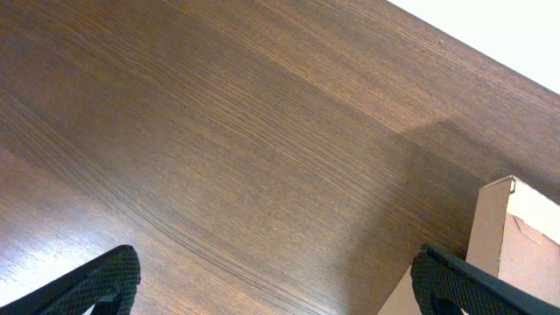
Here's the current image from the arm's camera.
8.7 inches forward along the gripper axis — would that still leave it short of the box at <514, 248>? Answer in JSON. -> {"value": false}
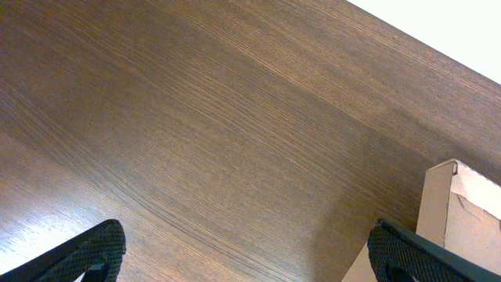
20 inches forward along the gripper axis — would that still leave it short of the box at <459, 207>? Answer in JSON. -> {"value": false}
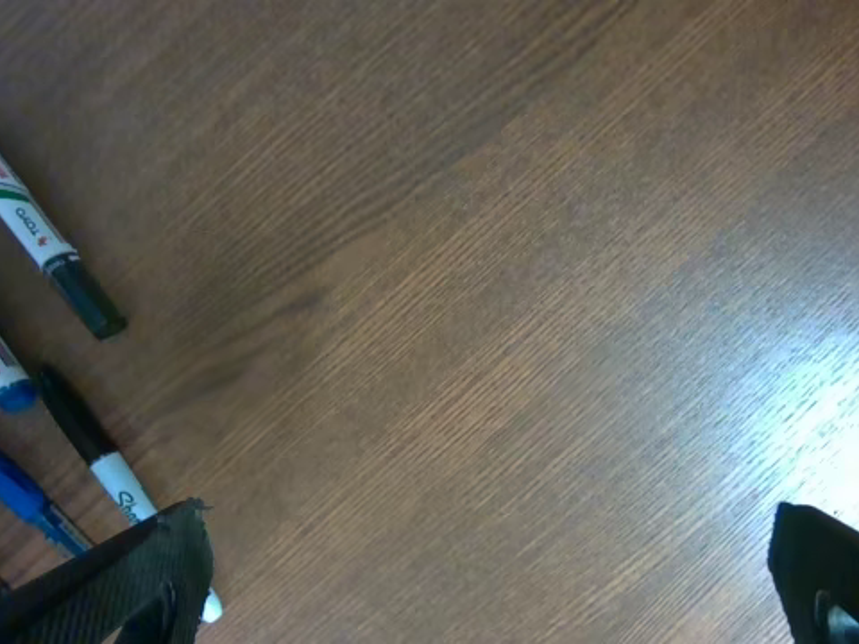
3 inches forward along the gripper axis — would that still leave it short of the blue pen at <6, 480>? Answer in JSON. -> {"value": true}
